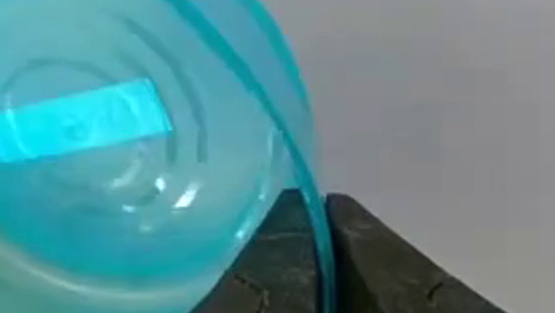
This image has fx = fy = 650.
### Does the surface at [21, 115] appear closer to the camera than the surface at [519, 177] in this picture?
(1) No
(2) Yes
2

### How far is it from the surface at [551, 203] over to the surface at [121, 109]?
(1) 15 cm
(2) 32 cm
1

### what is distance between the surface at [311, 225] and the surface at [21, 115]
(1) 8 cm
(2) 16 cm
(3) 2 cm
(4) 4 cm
1

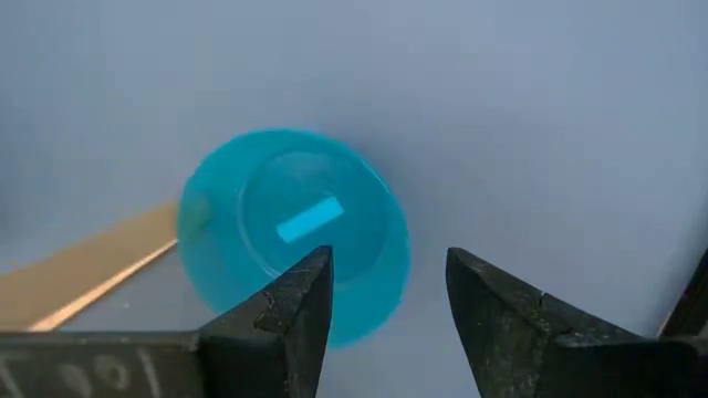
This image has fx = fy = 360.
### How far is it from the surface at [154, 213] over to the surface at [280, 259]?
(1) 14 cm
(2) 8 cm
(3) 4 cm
2

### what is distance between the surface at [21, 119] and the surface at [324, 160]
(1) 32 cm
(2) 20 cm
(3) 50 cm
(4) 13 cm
2

